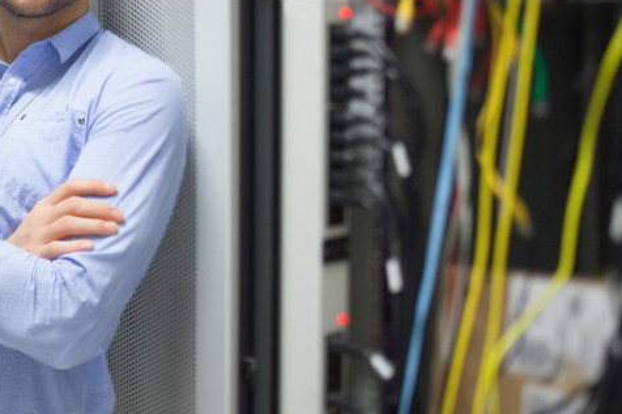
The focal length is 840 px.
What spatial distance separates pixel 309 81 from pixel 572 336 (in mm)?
446

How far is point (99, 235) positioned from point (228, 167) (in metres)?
0.20

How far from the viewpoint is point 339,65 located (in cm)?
112

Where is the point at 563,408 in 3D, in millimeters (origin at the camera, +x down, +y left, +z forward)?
(218, -274, 960)

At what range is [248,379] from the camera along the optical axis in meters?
1.21

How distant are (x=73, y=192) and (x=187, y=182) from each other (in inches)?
7.5

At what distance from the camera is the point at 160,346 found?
1.31 meters

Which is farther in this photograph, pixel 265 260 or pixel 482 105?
pixel 265 260

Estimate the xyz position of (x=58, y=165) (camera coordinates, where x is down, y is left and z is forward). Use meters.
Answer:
(-0.06, 0.38, 1.23)

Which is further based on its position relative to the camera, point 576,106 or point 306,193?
point 306,193

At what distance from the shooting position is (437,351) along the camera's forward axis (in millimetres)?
1096

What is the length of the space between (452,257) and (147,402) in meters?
0.57

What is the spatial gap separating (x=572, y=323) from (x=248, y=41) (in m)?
0.56

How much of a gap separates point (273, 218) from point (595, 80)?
0.46 m

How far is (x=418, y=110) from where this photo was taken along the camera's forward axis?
108 cm

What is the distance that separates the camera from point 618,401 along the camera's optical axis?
91 cm

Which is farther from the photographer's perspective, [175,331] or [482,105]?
[175,331]

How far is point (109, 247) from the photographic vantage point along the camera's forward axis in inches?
43.3

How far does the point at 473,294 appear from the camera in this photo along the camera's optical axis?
1.02m

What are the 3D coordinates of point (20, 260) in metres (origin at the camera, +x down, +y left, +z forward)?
(0.07, 0.38, 1.09)

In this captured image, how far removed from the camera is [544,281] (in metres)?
0.97
